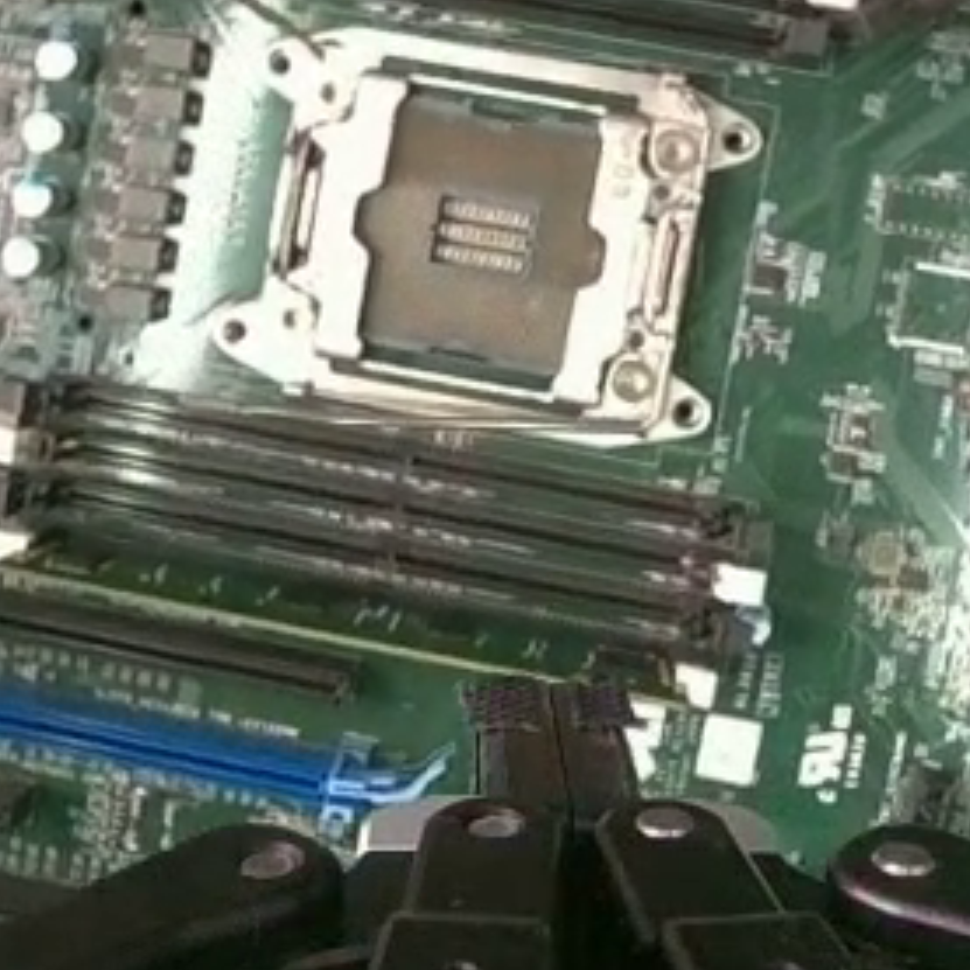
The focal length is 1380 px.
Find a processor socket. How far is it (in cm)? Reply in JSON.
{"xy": [488, 211], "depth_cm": 28.0}
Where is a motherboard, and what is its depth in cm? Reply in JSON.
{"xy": [393, 253], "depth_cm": 28.1}
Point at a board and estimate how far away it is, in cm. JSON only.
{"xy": [922, 253], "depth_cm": 27.6}
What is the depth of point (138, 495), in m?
0.29
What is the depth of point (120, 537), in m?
0.29
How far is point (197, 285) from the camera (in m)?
0.29
